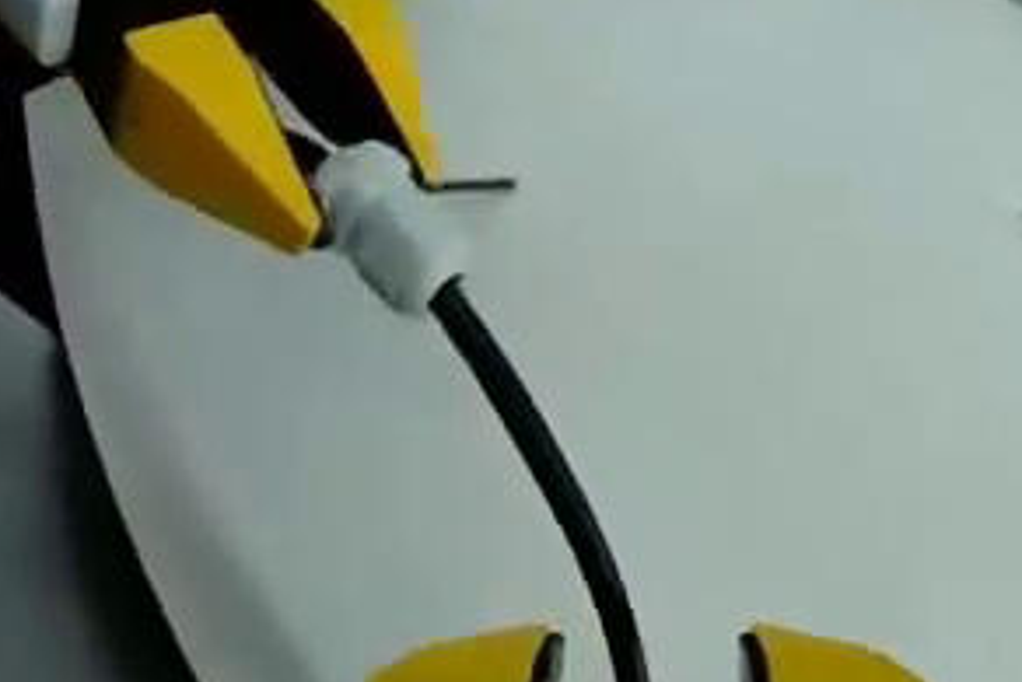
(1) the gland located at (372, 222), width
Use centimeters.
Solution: 1.7 cm
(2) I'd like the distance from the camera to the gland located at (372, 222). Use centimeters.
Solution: 11.8 cm
